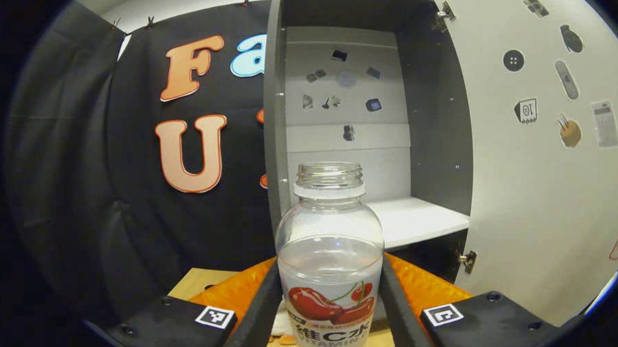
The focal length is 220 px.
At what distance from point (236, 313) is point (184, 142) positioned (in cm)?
79.7

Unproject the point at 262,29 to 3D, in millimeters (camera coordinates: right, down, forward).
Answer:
(-215, -678, 719)

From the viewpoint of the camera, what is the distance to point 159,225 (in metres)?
0.737

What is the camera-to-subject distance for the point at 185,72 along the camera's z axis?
698mm

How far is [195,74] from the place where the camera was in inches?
27.73

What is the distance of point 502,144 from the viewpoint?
23.7 centimetres

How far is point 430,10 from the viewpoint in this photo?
12.29 inches

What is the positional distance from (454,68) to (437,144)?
0.661 ft

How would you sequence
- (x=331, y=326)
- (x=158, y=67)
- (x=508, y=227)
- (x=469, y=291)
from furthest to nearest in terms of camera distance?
(x=158, y=67) > (x=469, y=291) > (x=508, y=227) > (x=331, y=326)

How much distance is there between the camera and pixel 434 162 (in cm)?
45.6

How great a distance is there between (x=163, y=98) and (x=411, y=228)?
96.3 cm

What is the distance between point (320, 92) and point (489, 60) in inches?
17.08

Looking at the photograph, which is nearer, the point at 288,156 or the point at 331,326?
the point at 331,326

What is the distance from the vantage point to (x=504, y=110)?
0.220 m

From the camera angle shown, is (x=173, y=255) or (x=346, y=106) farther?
(x=173, y=255)

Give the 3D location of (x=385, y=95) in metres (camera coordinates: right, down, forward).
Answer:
(0.217, -0.253, 0.565)

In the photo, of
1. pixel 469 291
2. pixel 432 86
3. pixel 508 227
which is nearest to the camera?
pixel 508 227

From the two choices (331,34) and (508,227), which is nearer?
(508,227)

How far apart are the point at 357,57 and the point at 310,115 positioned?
0.831ft

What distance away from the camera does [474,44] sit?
0.235m

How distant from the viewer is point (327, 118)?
566 millimetres

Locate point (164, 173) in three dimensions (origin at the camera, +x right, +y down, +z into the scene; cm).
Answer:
(-56.6, 1.1, 72.1)

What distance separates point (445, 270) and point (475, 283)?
0.369 ft
